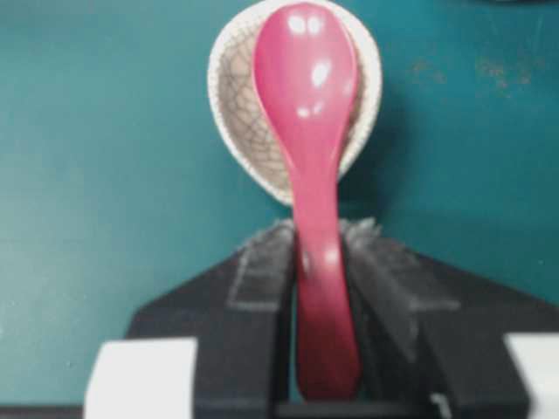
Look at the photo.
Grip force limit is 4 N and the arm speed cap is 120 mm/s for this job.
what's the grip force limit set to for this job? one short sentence The grip force limit is 4 N.
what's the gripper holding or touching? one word Spoon
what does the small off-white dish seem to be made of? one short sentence It looks like glazed ceramic with a crackle pattern.
For this image, determine the depth of the spoon near (307, 88). A rough figure will do. Answer in a sentence. Along the camera's viewing axis, the spoon near (307, 88) is 20 centimetres out.
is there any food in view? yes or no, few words No, no food visible.
